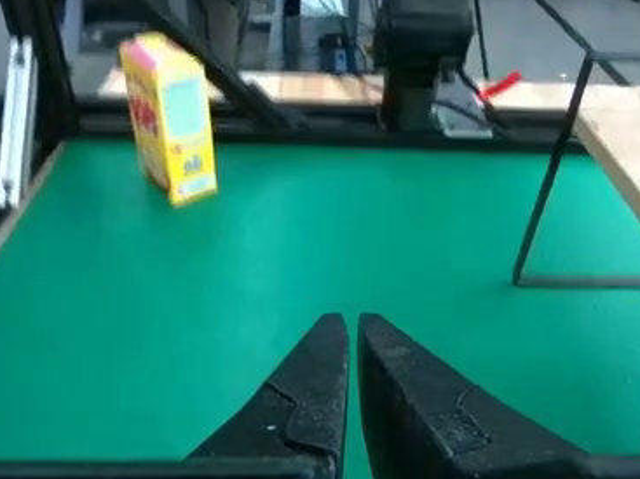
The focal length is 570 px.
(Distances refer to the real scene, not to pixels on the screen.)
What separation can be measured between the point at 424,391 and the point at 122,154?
0.542m

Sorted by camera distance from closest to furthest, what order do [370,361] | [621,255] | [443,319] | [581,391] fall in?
1. [370,361]
2. [581,391]
3. [443,319]
4. [621,255]

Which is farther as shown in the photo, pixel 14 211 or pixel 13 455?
pixel 14 211

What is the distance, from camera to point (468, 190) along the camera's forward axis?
53.5 centimetres

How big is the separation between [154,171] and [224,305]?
0.165 metres

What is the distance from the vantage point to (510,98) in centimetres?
66.2

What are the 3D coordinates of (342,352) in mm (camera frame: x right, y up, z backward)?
(3, -17, -87)

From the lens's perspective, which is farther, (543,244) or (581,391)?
(543,244)

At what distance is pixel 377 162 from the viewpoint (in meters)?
0.568

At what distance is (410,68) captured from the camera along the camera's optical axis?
539mm

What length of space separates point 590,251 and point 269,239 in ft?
0.867

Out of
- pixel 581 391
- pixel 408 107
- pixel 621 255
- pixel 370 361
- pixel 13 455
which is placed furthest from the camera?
pixel 408 107

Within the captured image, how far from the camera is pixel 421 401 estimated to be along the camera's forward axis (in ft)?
0.233

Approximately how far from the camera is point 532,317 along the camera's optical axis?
0.412 m

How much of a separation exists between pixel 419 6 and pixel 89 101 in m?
0.344

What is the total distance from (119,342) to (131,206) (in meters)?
0.158

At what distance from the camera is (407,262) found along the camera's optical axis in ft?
1.488

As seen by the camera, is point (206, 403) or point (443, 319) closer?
point (206, 403)

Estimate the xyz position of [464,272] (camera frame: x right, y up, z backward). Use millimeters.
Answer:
(113, -26, -447)

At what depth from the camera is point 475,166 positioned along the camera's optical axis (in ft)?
1.864

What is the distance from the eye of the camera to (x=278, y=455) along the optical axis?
0.058 metres

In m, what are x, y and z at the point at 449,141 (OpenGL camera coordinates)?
(0.131, 0.099, -0.585)
